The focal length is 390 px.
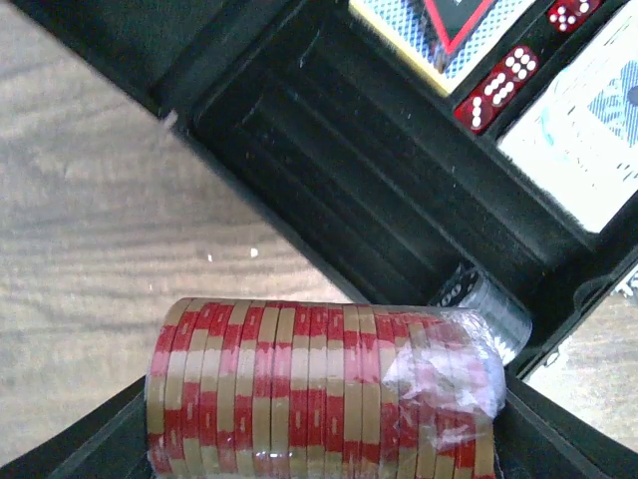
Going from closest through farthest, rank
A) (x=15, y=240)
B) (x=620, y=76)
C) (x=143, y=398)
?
(x=143, y=398), (x=620, y=76), (x=15, y=240)

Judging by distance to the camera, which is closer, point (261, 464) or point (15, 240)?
point (261, 464)

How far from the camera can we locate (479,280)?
0.577ft

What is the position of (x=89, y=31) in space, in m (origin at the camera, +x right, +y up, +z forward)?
(-0.074, 0.067, 0.122)

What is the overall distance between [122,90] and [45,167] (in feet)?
0.351

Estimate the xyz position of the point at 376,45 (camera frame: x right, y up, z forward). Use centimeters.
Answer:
(2.6, 9.5, 18.7)

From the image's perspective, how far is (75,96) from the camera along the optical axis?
0.696 feet

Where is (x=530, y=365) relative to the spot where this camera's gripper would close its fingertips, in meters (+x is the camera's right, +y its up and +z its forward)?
(0.094, -0.021, 0.082)

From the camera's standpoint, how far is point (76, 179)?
8.41 inches

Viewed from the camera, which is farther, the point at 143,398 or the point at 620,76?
the point at 620,76

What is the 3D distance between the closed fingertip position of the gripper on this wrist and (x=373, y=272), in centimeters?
11.5

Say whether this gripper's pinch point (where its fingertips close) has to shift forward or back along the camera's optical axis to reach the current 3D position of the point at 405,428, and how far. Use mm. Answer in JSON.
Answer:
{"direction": "back", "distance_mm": 25}

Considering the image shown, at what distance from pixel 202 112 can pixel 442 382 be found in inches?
5.96

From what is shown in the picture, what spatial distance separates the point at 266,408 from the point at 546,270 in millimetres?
184

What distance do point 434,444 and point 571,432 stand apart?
0.073 ft

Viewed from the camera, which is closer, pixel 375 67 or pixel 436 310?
pixel 436 310

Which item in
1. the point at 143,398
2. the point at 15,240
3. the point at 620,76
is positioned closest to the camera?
the point at 143,398

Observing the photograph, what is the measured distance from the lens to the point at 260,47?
0.172 m

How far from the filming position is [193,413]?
0.073 m

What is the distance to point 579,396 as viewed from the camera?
0.704 feet

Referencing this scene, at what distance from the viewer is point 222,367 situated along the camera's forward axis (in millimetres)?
76

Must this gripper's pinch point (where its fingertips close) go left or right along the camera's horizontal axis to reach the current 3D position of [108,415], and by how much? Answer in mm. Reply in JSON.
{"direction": "left", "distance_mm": 38}

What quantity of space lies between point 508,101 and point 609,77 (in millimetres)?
44

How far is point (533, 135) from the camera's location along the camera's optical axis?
182 mm

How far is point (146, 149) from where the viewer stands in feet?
0.697

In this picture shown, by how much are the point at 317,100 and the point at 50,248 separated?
0.168 meters

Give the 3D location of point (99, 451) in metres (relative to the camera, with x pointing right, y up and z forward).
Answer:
(-0.032, -0.030, 0.055)
